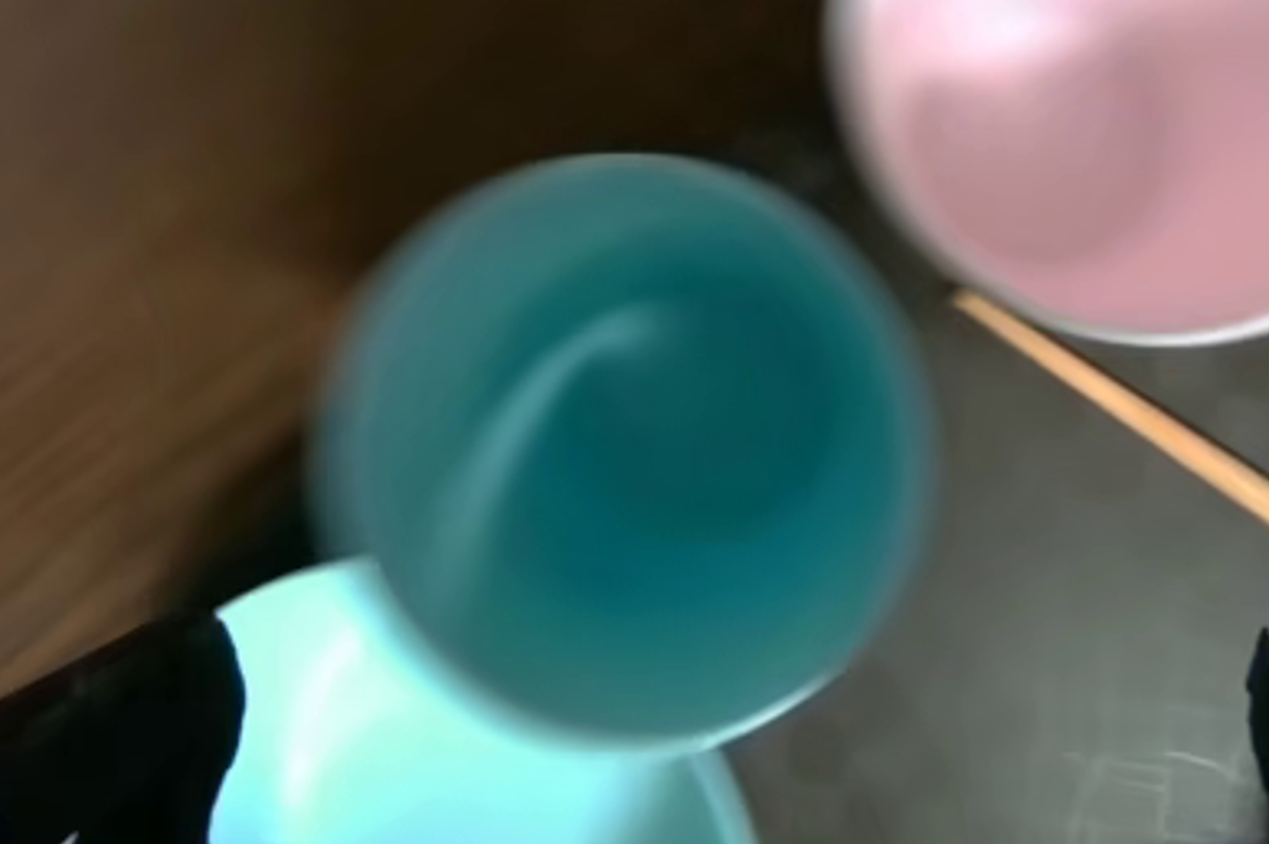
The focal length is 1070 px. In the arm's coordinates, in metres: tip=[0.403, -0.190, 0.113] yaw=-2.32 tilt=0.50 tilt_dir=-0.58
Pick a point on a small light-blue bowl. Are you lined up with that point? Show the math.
Small light-blue bowl: pixel (485, 780)
Spot straight below the gripper: (804, 486)
Error right in the image ≈ -0.064 m
Error up in the image ≈ -0.061 m
Image right, in the arm's axes = (cos(yaw), sin(yaw)) = (cos(-2.32), sin(-2.32)) = (-0.681, -0.732)
Image up, in the arm's axes = (-sin(yaw), cos(yaw)) = (0.732, -0.681)
Move = error right × image right + error up × image up = -0.064 × (-0.681, -0.732) + (-0.061) × (0.732, -0.681) = (-0.001, 0.088) m
Goal = tip + move = (0.403, -0.190) + (-0.001, 0.088) = (0.402, -0.102) m
Distance to move = √((-0.001)² + 0.088²) = 0.088 m
Lined up (within 0.02 m)? 0.088 ≥ 0.02, so no
